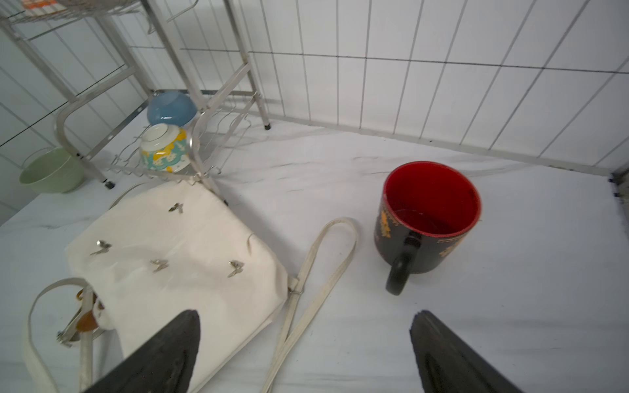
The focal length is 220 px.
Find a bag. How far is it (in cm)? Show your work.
Pixel: (176, 258)
Edge pixels: (68, 257), (313, 316)
Apparent size = sqrt((313 - 68)^2 + (316 - 257)^2) = 252 px
True size ≈ 39.0 cm
Depth = focal length * true size / apparent size = 220 * 39.0 / 252 = 34.0 cm
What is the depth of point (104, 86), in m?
0.47
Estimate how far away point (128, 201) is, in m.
0.41
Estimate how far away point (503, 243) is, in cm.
32.7
